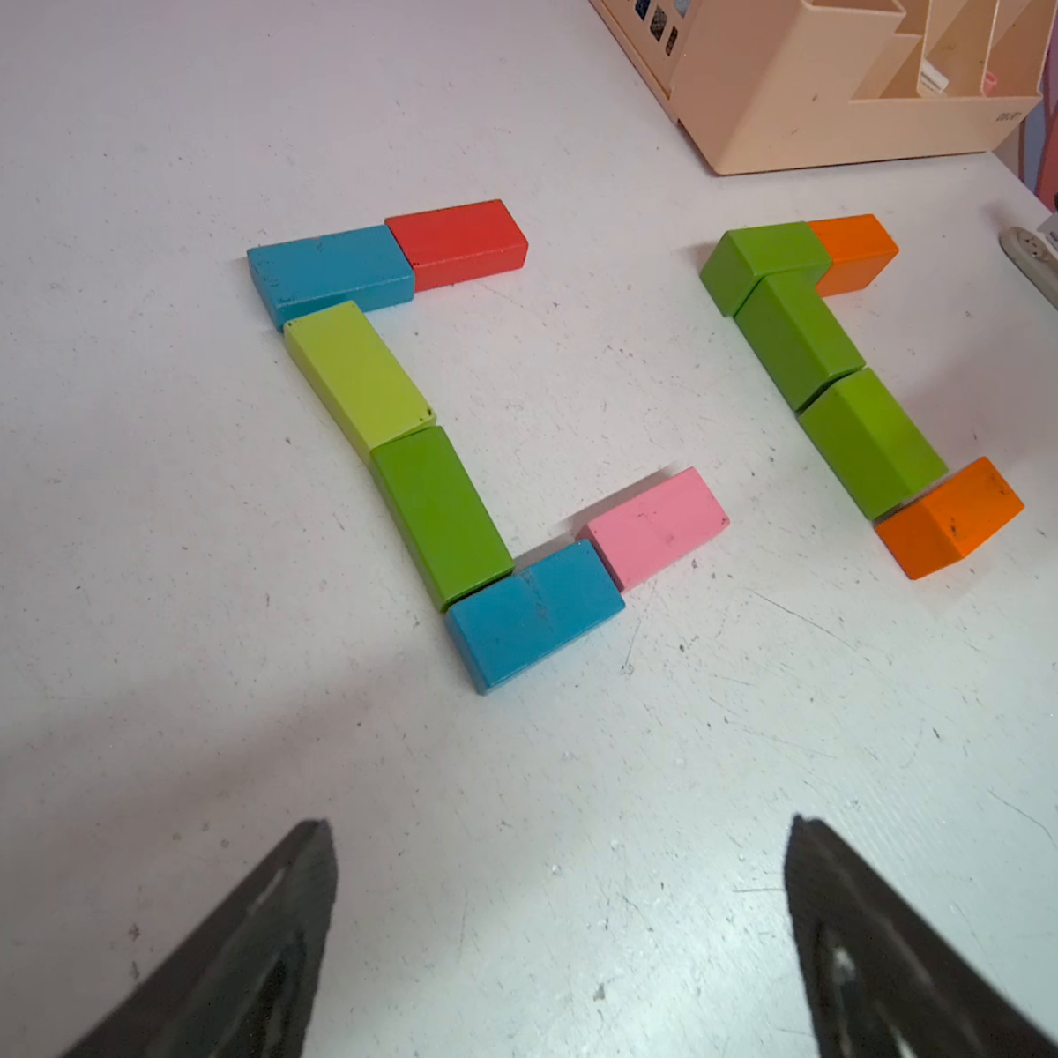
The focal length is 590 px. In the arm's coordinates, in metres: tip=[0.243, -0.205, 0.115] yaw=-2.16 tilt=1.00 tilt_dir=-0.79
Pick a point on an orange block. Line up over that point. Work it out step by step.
Orange block: pixel (932, 534)
Going straight down, the gripper lands at: (455, 862)
Error right in the image ~ 0.204 m
Error up in the image ~ 0.122 m
Image right, in the arm's axes = (cos(yaw), sin(yaw)) = (cos(-2.16), sin(-2.16)) = (-0.556, -0.831)
Image up, in the arm's axes = (-sin(yaw), cos(yaw)) = (0.831, -0.556)
Move = error right * image right + error up * image up = 0.204 * (-0.556, -0.831) + 0.122 * (0.831, -0.556) = (-0.012, -0.237) m
Goal = tip + move = (0.243, -0.205) + (-0.012, -0.237) = (0.231, -0.442) m
Length of the move = sqrt((-0.012)**2 + (-0.237)**2) = 0.237 m
Lined up to begin with (within 0.02 m)? 0.237 >= 0.02, so no
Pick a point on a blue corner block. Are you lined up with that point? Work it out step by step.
Blue corner block: pixel (555, 600)
Going straight down, the gripper lands at: (455, 862)
Error right in the image ~ 0.027 m
Error up in the image ~ 0.076 m
Image right, in the arm's axes = (cos(yaw), sin(yaw)) = (cos(-2.16), sin(-2.16)) = (-0.556, -0.831)
Image up, in the arm's axes = (-sin(yaw), cos(yaw)) = (0.831, -0.556)
Move = error right * image right + error up * image up = 0.027 * (-0.556, -0.831) + 0.076 * (0.831, -0.556) = (0.048, -0.065) m
Goal = tip + move = (0.243, -0.205) + (0.048, -0.065) = (0.291, -0.270) m
Length of the move = sqrt(0.048**2 + (-0.065)**2) = 0.081 m
Lined up (within 0.02 m)? 0.081 >= 0.02, so no
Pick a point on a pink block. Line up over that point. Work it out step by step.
Pink block: pixel (650, 531)
Going straight down, the gripper lands at: (455, 862)
Error right in the image ~ 0.066 m
Error up in the image ~ 0.108 m
Image right, in the arm's axes = (cos(yaw), sin(yaw)) = (cos(-2.16), sin(-2.16)) = (-0.556, -0.831)
Image up, in the arm's axes = (-sin(yaw), cos(yaw)) = (0.831, -0.556)
Move = error right * image right + error up * image up = 0.066 * (-0.556, -0.831) + 0.108 * (0.831, -0.556) = (0.053, -0.115) m
Goal = tip + move = (0.243, -0.205) + (0.053, -0.115) = (0.296, -0.320) m
Length of the move = sqrt(0.053**2 + (-0.115)**2) = 0.127 m
Lined up to begin with (within 0.02 m)? 0.127 >= 0.02, so no
